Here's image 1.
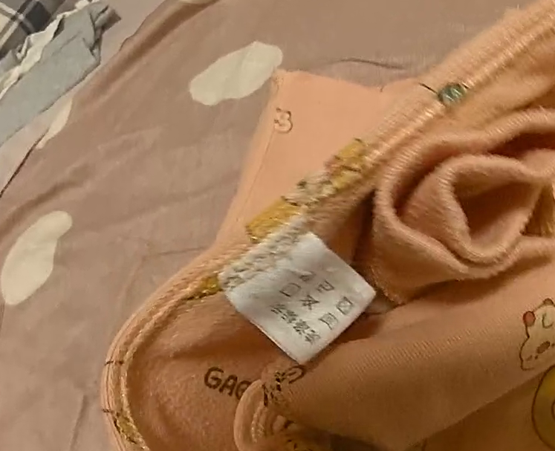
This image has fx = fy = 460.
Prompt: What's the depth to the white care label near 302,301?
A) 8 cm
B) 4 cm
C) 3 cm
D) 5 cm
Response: A

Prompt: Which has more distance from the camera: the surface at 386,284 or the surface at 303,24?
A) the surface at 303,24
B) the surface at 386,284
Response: A

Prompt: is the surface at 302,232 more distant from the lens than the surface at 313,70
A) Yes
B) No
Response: B

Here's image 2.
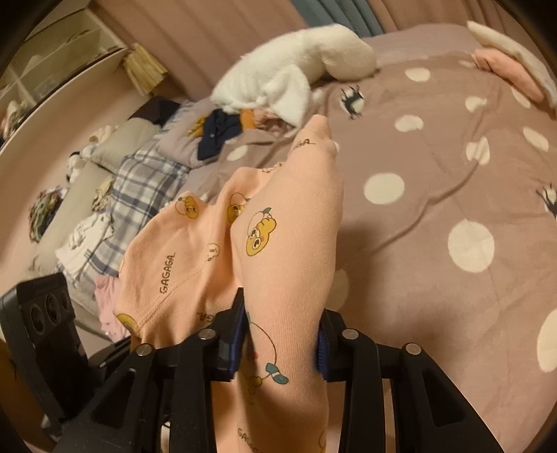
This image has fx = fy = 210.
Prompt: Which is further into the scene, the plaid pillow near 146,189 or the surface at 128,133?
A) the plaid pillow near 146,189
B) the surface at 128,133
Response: B

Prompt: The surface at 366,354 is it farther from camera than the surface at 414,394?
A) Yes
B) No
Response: A

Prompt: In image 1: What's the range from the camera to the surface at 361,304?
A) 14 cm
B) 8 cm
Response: B

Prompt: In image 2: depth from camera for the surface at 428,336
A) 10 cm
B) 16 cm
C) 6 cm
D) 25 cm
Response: B

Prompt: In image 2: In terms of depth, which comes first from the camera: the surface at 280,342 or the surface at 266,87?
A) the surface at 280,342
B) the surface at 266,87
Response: A

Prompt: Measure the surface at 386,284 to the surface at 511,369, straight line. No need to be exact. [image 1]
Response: 3 cm

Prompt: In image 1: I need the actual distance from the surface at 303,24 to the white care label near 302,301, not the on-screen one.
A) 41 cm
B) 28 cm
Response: B

